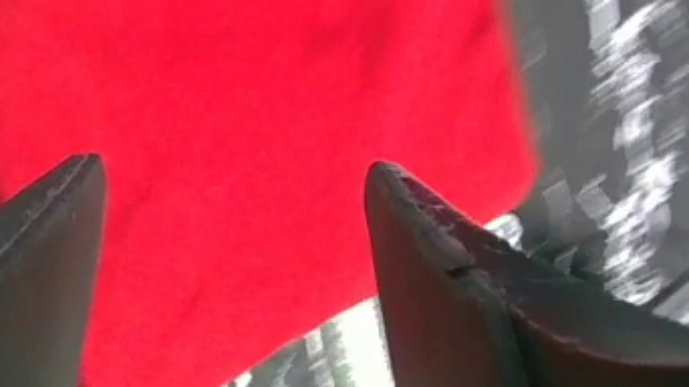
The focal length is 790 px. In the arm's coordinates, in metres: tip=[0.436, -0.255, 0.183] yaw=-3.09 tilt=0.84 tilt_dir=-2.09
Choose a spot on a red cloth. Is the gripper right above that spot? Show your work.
Red cloth: at (262, 23)
Going straight down, the gripper lands at: (23, 65)
Offset right in the picture ≈ 0.093 m
Offset up in the picture ≈ 0.011 m
Picture right, in the arm's axes = (cos(yaw), sin(yaw)) = (cos(-3.09), sin(-3.09)) = (-0.999, -0.052)
Picture up, in the arm's axes = (-sin(yaw), cos(yaw)) = (0.052, -0.999)
Move = offset right × picture right + offset up × picture up = 0.093 × (-0.999, -0.052) + 0.011 × (0.052, -0.999) = (-0.092, -0.016) m
Target = tip + move = (0.436, -0.255) + (-0.092, -0.016) = (0.344, -0.271) m
Distance to move = √((-0.092)² + (-0.016)²) = 0.093 m
Lined up (within 0.02 m)? 0.093 ≥ 0.02, so no
